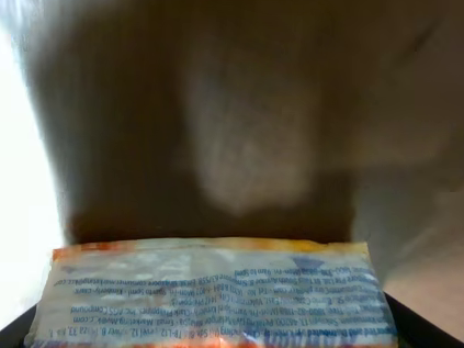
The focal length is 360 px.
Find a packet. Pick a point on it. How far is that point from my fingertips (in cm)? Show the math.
Where the fingertips would meet: pixel (200, 308), depth ≈ 9.5 cm
Packet: pixel (224, 305), depth ≈ 6.7 cm
Ahead = object depth − fingertip depth = 6.7 − 9.5 = -2.8 cm
Right of the fingertips ≈ 0.5 cm
Down from the fingertips ≈ -1.1 cm
Straight-line distance = √(ahead² + right² + down²) = √((-2.8)² + 0.5² + (-1.1)²) = 3.0 cm
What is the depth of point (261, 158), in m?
0.071
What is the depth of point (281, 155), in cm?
7.0
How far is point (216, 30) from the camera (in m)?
0.054
